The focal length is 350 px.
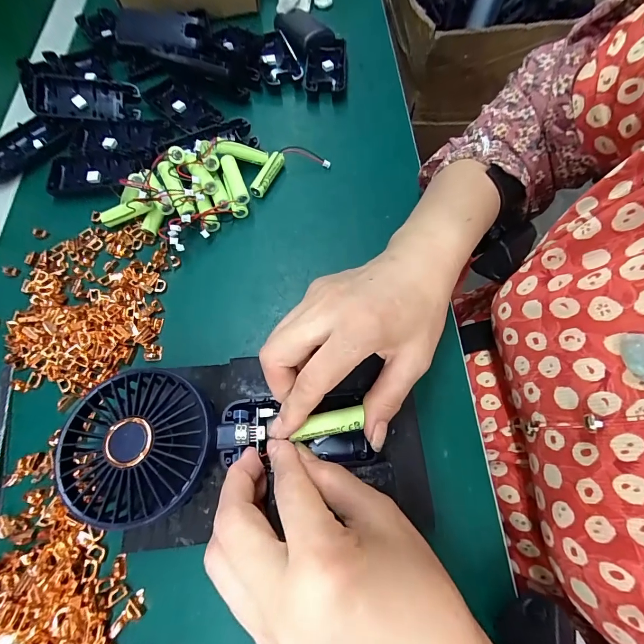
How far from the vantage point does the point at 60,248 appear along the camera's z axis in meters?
0.320

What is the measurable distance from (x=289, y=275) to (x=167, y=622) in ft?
0.822

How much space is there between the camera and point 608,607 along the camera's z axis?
0.180m

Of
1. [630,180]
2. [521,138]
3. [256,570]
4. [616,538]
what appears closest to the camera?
[256,570]

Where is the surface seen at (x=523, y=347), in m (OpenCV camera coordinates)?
(0.139, 0.017, 0.240)

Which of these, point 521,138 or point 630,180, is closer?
point 630,180

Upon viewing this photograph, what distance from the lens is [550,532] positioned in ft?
0.698

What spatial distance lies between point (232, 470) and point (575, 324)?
0.706 ft

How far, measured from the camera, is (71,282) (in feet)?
1.000

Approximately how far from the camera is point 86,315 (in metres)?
0.286

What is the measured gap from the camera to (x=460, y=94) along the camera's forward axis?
488 millimetres

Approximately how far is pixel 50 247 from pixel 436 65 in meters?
0.496

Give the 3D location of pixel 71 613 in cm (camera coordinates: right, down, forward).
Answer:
(-14.7, 17.1, 20.8)

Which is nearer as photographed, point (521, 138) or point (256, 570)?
point (256, 570)

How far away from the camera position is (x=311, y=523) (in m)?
0.146

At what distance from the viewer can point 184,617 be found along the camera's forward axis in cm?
21.5

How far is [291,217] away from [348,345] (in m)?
0.189

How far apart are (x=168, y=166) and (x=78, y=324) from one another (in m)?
0.156

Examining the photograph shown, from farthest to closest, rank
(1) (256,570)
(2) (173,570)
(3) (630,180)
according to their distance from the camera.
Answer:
(2) (173,570) → (3) (630,180) → (1) (256,570)

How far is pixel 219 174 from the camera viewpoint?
33.9 centimetres

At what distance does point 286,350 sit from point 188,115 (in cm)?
34.4

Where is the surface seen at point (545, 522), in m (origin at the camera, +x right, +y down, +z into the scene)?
(0.139, 0.124, 0.217)

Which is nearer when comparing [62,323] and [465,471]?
[465,471]
